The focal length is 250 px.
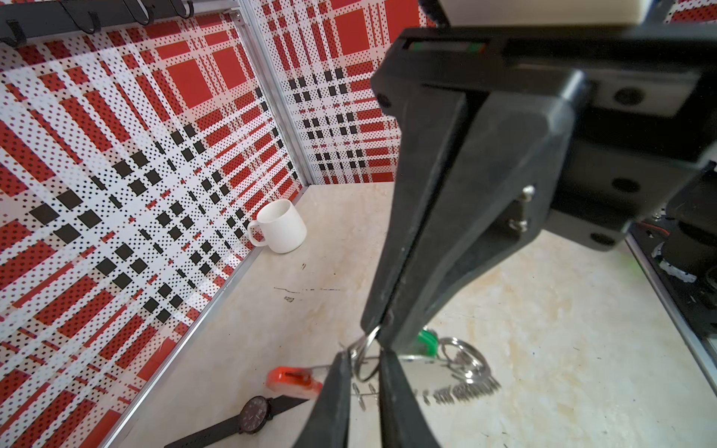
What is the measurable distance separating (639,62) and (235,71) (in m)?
0.724

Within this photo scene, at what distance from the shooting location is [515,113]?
0.214 ft

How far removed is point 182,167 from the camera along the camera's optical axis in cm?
50.3

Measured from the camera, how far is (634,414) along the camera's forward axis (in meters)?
0.262

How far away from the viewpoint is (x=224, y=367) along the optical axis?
16.22 inches

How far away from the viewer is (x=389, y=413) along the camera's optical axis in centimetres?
6.5

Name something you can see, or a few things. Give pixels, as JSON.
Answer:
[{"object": "silver ring", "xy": [361, 350]}, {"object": "green tag", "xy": [427, 341]}]

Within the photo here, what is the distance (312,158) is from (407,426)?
2.680ft

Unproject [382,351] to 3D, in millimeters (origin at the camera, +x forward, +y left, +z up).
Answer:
(91, -7, -44)

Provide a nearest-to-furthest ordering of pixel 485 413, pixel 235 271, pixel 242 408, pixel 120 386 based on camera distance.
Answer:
pixel 485 413 → pixel 242 408 → pixel 120 386 → pixel 235 271

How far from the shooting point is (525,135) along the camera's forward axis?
6.4cm

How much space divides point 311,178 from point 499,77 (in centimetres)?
82.0

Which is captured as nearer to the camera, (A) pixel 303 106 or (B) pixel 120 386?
(B) pixel 120 386

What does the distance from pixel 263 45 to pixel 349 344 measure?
27.01 inches

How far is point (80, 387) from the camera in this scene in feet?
1.238

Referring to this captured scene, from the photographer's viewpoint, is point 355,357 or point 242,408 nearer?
point 355,357

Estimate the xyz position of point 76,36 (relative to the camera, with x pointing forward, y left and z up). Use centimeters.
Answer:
(35.1, 39.9, 24.2)

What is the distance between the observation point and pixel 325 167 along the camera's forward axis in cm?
83.0
